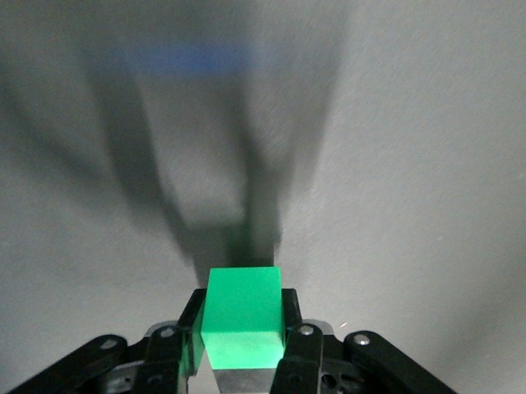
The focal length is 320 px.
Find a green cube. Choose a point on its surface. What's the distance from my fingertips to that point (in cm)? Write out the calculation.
Where the fingertips would meet: pixel (245, 320), depth ≈ 16.4 cm
Green cube: pixel (242, 328), depth ≈ 13.1 cm
Ahead = object depth - fingertip depth = 13.1 - 16.4 = -3.3 cm
Right of the fingertips ≈ 0.1 cm
Down from the fingertips ≈ -0.9 cm
Distance = √(ahead² + right² + down²) = √((-3.3)² + 0.1² + (-0.9)²) = 3.4 cm
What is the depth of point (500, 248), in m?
0.182
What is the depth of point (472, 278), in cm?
19.7
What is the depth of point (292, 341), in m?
0.110
